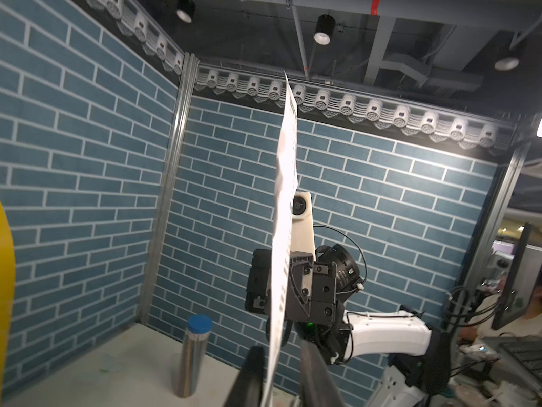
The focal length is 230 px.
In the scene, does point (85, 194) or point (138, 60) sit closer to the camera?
point (85, 194)

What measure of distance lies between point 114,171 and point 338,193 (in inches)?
26.18

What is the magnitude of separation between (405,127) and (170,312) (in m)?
1.02

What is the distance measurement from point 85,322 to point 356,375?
87.7 centimetres

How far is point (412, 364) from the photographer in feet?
1.29

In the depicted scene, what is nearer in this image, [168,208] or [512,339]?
[512,339]

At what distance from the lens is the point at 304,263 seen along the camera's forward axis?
23.7 centimetres

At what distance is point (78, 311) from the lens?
68.1cm

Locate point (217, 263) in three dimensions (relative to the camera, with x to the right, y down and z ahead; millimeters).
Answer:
(-193, 209, 834)

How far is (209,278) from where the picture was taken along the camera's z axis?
33.26 inches

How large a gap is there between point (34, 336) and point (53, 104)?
0.53 metres

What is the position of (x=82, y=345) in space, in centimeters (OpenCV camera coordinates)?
(-59.0, 41.8, 72.0)

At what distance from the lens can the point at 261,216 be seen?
78.9cm

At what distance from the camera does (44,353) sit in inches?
24.19

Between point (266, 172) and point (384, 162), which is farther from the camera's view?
point (266, 172)

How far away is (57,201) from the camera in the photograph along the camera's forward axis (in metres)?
0.57

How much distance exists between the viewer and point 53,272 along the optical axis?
0.59m

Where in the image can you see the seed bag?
[283, 211]
